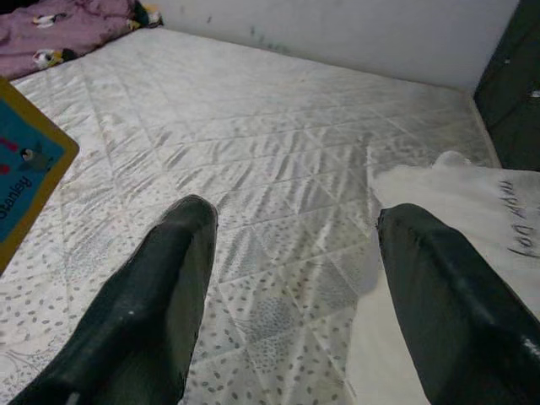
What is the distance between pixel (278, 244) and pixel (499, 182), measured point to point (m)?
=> 0.345 m
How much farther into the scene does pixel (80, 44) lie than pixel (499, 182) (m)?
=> 0.626 m
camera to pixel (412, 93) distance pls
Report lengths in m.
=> 1.147 m
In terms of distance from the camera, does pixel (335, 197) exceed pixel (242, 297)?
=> Yes
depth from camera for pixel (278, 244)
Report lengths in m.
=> 0.584 m
